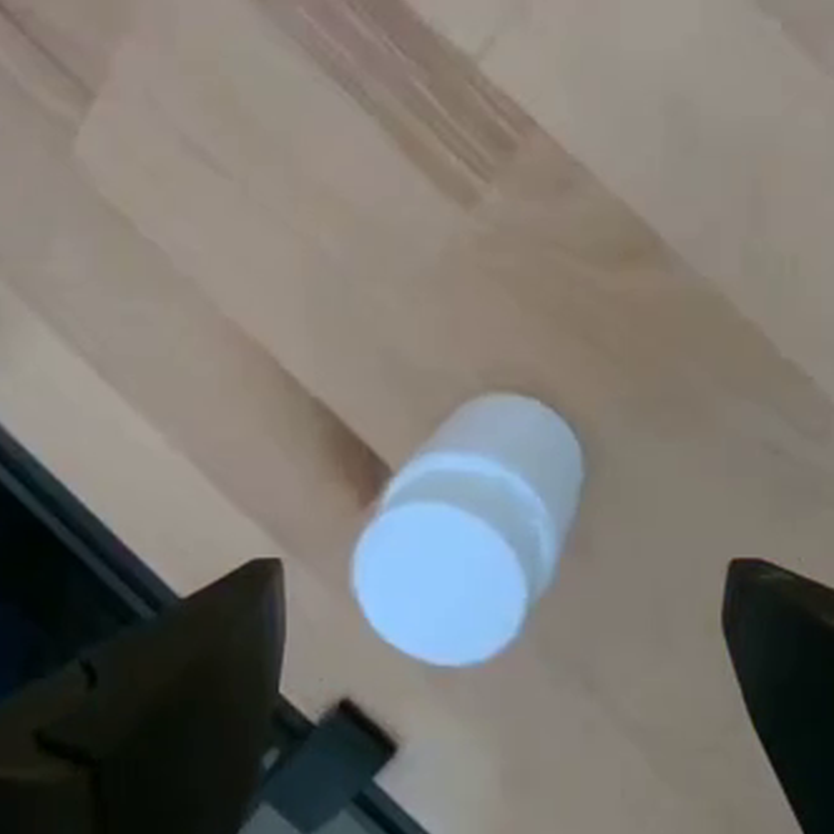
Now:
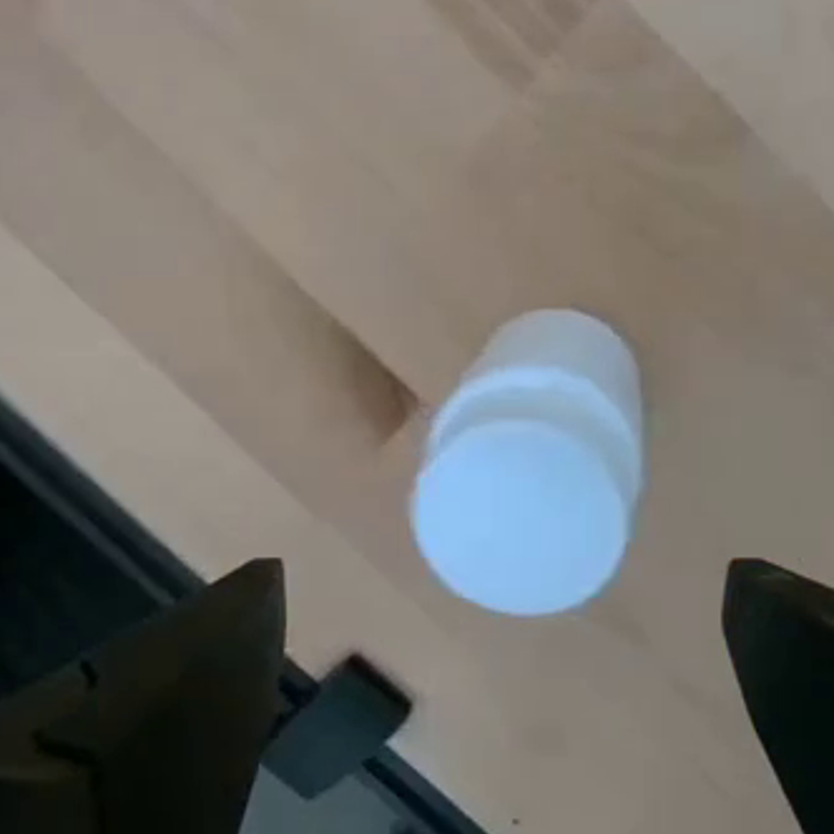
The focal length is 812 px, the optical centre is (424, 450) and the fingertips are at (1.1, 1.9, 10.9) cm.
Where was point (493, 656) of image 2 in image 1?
[468, 704]
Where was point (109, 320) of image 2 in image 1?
[129, 398]
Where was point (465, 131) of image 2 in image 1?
[423, 244]
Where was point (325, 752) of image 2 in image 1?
[319, 788]
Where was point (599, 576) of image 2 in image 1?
[508, 632]
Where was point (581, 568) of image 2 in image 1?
[493, 625]
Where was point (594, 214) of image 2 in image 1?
[534, 314]
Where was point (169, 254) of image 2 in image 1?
[178, 344]
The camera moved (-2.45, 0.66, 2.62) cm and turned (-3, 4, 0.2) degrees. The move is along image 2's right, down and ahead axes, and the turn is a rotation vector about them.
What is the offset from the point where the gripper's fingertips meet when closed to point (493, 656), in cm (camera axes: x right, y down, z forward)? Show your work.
Same point in image 1: (468, 704)
Lens distortion: small
Without the rotation = (468, 704) rotated by (3, -4, -0.2) degrees = (412, 658)
Shift in x = 412 − 493 = -81 px
Pixels from centre = 412 − 424 = -12 px
Depth = (focal length × move right − pixels from centre × move ahead) ÷ shift = (812 × (-2.45) − (-12) × 2.62) ÷ (-81) = (-1989.4 − (-31.44)) ÷ (-81) = -1957.96 ÷ (-81) = 24.2 cm
Right of the camera = (x − centre x) × depth ÷ focal length = (493 − 424) × 24.2 ÷ 812 = 2.1 cm
Down from the camera = (y − centre y) × depth ÷ focal length = (656 − 450) × 24.2 ÷ 812 = 6.1 cm
Offset = (right, down, depth) − fingertips = (2.1, 6.1, 24.2) − (1.1, 1.9, 10.9) = (1.0, 4.2, 13.3) cm
Between the fingers? no
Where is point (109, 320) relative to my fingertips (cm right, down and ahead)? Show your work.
Same point in image 1: (129, 398)
Lens distortion: small
Without the rotation = (129, 398) rotated by (3, -4, -0.2) degrees = (61, 354)
Shift in x = 61 − 109 = -48 px
Pixels from centre = 61 − 424 = -363 px
Depth = (focal length × move right − pixels from centre × move ahead) ÷ shift = (812 × (-2.45) − (-363) × 2.62) ÷ (-48) = (-1989.4 − (-951.06)) ÷ (-48) = -1038.34 ÷ (-48) = 21.6 cm
Right of the camera = (x − centre x) × depth ÷ focal length = (109 − 424) × 21.6 ÷ 812 = -8.4 cm
Down from the camera = (y − centre y) × depth ÷ focal length = (320 − 450) × 21.6 ÷ 812 = -3.5 cm
Offset = (right, down, depth) − fingertips = (-8.4, -3.5, 21.6) − (1.1, 1.9, 10.9) = (-9.5, -5.4, 10.7) cm
Between the fingers? no
